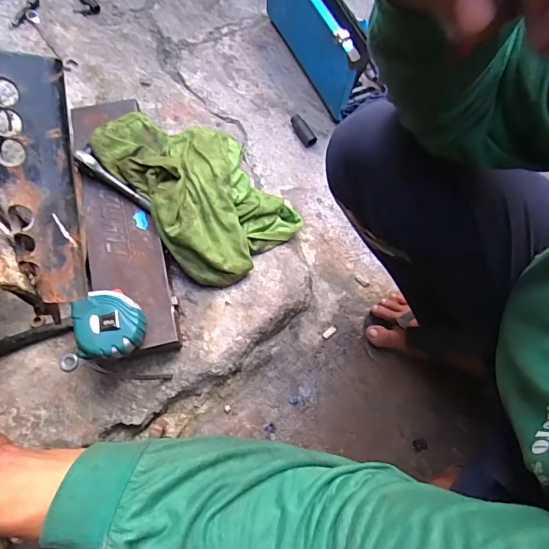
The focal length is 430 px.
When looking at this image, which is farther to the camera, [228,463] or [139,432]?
[139,432]

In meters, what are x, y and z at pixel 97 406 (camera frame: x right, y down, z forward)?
(-0.253, 0.189, 0.614)

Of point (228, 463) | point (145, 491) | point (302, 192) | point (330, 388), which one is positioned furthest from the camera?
point (302, 192)

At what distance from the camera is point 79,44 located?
85.4 centimetres

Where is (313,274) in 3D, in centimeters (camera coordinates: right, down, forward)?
(6.7, 0.1, 73.7)

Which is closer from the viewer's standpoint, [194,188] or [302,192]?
[194,188]

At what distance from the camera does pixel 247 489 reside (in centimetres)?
29.2

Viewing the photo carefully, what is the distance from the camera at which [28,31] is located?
863mm

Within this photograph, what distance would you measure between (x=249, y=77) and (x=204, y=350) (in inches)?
22.93

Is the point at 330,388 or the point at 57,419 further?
the point at 330,388

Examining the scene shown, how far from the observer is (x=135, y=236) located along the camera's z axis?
2.136ft

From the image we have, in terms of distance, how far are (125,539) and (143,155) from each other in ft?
1.741

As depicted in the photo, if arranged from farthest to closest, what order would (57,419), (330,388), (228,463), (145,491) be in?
(330,388) → (57,419) → (228,463) → (145,491)

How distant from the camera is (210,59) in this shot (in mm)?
898

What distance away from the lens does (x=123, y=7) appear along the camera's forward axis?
0.936 m

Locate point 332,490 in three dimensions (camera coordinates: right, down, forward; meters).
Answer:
(0.041, 0.154, 0.305)

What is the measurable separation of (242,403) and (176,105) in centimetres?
54.3

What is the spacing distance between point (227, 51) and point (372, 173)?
26.18 inches

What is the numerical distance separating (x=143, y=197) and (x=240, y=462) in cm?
46.3

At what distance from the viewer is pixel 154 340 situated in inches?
23.11

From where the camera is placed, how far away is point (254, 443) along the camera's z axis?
0.323 m

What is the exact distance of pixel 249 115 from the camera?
849mm

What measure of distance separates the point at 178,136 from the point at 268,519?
2.092 ft
